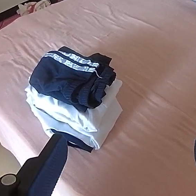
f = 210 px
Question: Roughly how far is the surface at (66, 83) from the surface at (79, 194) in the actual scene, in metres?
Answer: around 0.205 m

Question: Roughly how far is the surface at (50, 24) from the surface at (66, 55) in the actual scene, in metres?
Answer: around 0.450 m

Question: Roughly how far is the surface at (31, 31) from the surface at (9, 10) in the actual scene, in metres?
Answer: around 1.347 m

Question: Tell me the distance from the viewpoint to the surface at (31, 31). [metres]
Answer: around 0.767 m

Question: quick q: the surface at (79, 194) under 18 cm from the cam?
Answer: no

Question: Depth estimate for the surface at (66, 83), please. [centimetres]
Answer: around 37.4 cm

